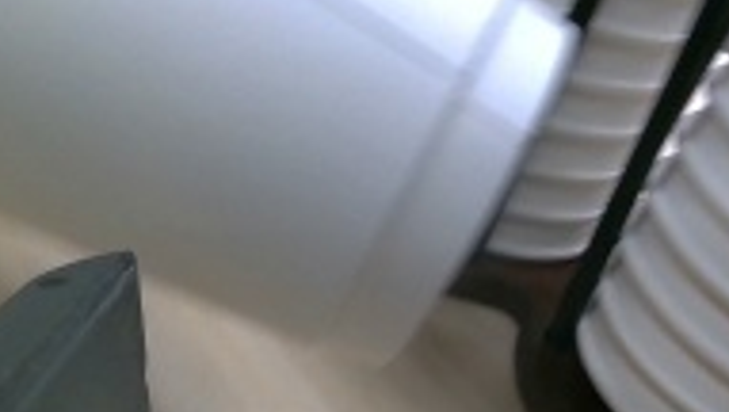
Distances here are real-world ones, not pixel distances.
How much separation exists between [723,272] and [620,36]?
6.7 centimetres

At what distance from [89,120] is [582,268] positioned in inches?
5.11

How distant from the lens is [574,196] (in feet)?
0.760

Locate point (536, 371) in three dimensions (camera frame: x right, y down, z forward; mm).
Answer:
(44, 43, 210)

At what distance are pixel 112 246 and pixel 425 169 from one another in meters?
0.053

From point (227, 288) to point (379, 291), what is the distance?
2.6 cm

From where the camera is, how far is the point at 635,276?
0.621 feet

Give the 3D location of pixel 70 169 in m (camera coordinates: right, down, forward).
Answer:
(-0.044, -0.005, 0.127)

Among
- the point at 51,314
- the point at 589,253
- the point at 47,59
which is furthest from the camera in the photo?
the point at 589,253

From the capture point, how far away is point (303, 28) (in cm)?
12.1

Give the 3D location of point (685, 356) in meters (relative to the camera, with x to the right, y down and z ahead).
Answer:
(0.070, 0.033, 0.177)

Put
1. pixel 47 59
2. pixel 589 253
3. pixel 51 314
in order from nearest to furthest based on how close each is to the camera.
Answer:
1. pixel 51 314
2. pixel 47 59
3. pixel 589 253

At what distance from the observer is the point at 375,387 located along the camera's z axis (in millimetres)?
202

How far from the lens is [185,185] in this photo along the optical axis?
0.127m

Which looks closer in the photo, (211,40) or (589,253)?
(211,40)

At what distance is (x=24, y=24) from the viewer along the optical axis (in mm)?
116

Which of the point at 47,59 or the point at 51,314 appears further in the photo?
the point at 47,59

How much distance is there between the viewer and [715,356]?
0.559ft

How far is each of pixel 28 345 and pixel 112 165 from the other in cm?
5.2

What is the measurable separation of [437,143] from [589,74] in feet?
0.317

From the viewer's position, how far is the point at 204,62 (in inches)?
4.71

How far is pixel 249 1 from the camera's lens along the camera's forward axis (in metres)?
0.119

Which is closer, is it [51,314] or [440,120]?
[51,314]
